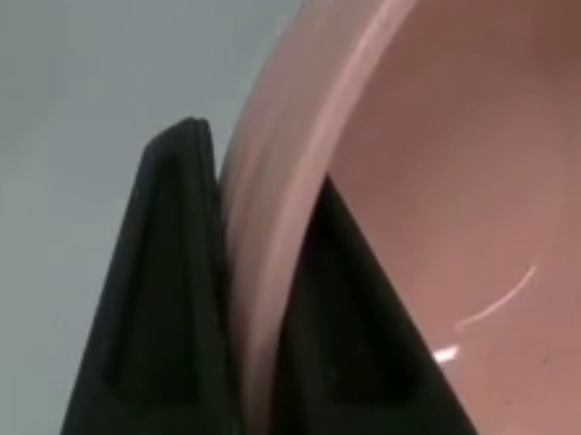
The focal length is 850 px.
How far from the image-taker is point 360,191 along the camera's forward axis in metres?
0.145

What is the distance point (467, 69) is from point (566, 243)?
43 mm

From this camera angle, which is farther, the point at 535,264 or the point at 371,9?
the point at 535,264

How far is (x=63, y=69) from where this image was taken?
11.57 inches

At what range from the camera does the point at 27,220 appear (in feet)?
1.119

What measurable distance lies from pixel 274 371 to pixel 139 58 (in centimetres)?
24.8

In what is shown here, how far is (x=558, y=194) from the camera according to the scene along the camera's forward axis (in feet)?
0.546

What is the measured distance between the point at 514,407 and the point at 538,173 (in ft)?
0.144

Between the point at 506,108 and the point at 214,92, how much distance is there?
0.703 ft

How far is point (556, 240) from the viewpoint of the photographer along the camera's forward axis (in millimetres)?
168

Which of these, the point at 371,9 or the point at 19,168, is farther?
the point at 19,168

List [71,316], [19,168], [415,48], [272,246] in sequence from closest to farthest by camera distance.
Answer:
[272,246] → [415,48] → [19,168] → [71,316]

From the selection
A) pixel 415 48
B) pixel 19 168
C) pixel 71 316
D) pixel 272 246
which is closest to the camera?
pixel 272 246

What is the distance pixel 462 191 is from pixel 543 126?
0.019 m

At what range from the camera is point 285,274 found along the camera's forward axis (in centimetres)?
8.5

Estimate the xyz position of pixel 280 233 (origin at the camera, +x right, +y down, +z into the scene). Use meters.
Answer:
(-0.001, 0.002, 0.085)

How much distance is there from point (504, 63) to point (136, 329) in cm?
9.2

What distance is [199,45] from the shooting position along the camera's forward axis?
329mm

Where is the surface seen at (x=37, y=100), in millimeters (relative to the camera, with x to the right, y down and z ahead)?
(-92, -43, 297)

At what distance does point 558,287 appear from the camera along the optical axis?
0.555 ft

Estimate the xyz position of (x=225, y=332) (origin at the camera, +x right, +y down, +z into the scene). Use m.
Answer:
(-0.007, 0.012, 0.087)

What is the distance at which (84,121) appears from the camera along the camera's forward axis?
32.0 centimetres

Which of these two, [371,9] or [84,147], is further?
[84,147]
